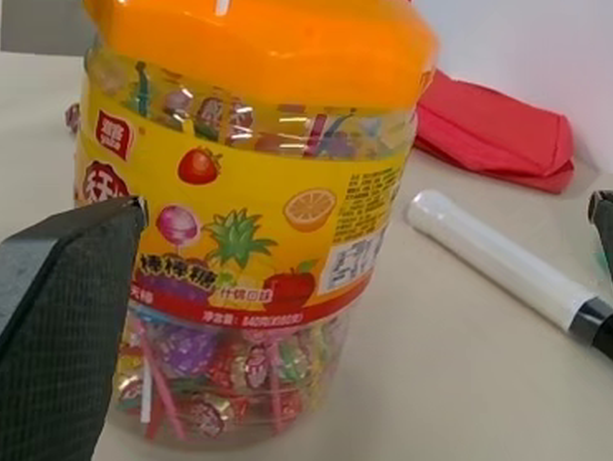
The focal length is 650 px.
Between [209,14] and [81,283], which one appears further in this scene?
[209,14]

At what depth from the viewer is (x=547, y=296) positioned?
43.4 centimetres

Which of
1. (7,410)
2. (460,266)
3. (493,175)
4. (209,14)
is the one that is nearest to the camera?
(7,410)

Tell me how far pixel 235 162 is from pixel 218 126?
0.014 metres

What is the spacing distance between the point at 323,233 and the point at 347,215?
1.2 cm

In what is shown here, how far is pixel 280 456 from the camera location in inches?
12.29

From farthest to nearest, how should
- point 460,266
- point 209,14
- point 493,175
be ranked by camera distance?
1. point 493,175
2. point 460,266
3. point 209,14

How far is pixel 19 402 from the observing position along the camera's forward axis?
0.065 meters

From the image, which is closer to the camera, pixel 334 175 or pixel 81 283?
pixel 81 283

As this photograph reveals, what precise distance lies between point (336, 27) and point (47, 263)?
166 millimetres

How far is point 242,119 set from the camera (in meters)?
0.220

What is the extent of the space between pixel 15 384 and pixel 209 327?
0.654ft

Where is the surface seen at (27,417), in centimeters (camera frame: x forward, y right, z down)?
(6.6, -2.7, 1.8)

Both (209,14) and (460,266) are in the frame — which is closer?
(209,14)

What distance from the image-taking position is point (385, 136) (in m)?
0.244

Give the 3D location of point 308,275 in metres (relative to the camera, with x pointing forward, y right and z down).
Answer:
(0.258, 0.001, 0.017)

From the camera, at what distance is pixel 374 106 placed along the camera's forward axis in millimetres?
233

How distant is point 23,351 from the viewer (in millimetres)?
66

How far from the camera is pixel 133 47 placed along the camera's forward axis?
0.220 meters

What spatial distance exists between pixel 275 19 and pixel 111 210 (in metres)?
0.136

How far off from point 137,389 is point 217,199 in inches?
4.32

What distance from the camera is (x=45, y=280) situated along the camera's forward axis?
7.1 cm

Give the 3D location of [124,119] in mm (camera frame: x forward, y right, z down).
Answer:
(231, -64, -40)
